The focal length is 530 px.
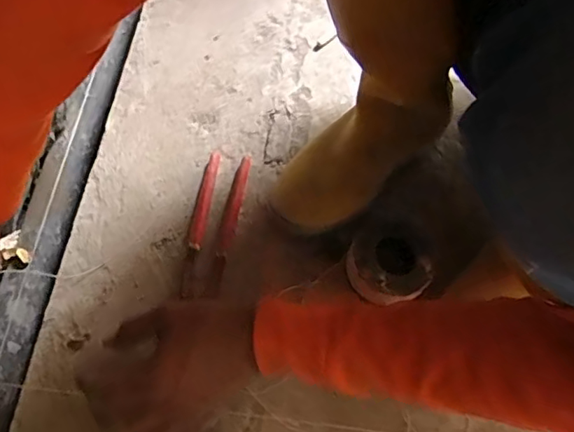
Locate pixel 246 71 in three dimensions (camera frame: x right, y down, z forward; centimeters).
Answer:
(-5.1, -18.4, 67.4)

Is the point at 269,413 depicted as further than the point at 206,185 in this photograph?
No

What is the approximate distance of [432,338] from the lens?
0.38 m

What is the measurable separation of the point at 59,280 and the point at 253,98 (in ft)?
1.01

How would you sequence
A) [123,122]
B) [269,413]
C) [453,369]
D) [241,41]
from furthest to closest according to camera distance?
1. [241,41]
2. [123,122]
3. [269,413]
4. [453,369]

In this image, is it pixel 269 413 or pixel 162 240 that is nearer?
pixel 269 413

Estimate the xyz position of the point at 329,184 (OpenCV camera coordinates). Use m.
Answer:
(0.044, -0.032, 0.550)

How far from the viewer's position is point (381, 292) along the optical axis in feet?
1.69

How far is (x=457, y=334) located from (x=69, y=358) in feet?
1.18

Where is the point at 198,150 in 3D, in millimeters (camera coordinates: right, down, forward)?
(-105, -78, 628)

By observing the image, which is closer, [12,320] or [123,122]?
[12,320]

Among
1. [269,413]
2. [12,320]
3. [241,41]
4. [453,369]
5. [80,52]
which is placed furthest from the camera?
[241,41]

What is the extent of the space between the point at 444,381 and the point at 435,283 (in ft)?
0.59

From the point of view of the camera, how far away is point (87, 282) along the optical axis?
1.794 feet

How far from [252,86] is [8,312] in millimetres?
380

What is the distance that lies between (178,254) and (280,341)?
0.22m

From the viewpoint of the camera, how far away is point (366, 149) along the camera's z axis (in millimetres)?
551

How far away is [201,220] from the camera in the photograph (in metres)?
0.58

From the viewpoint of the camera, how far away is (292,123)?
25.24 inches

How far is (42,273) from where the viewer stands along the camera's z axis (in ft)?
1.91

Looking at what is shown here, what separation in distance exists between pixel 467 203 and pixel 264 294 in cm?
24.6

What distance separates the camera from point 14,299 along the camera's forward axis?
568 mm

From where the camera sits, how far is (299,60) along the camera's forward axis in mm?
683
